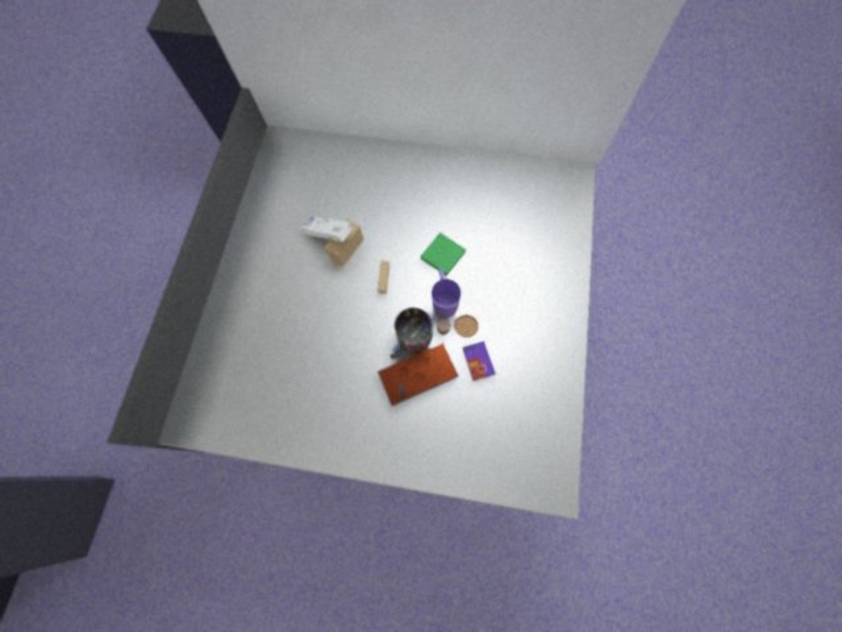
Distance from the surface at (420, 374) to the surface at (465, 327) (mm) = 156
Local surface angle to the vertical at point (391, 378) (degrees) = 89
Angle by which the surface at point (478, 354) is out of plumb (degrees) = 90
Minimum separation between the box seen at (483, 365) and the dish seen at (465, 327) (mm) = 15
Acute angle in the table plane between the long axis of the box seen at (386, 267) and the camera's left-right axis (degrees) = 86
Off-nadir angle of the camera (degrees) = 19
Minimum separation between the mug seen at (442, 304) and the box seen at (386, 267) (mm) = 110
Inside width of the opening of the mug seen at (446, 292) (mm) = 68
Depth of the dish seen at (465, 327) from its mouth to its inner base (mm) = 7
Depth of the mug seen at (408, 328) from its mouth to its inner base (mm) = 71
